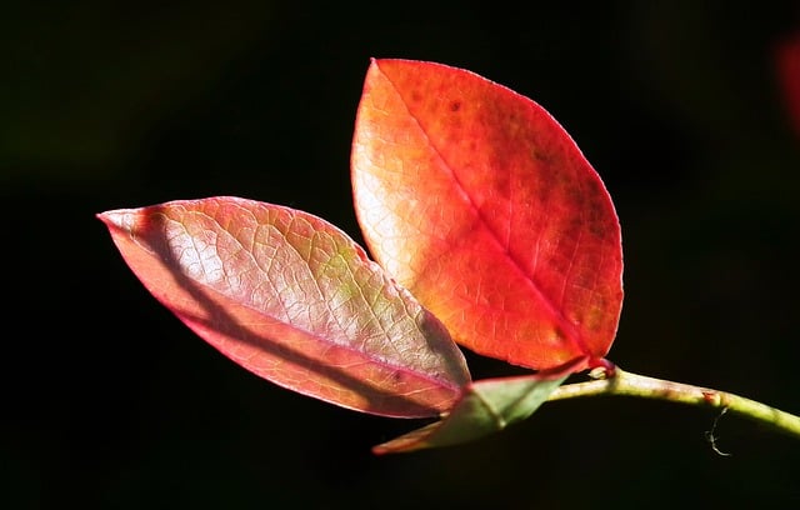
At its longest, the sunlit leaf at (x=291, y=304) measures roughly 1.7 in.
The sunlit leaf at (x=291, y=304) is at a depth of 7.5 in.
To grasp the sunlit leaf at (x=291, y=304), the gripper must open about 0.7 in.
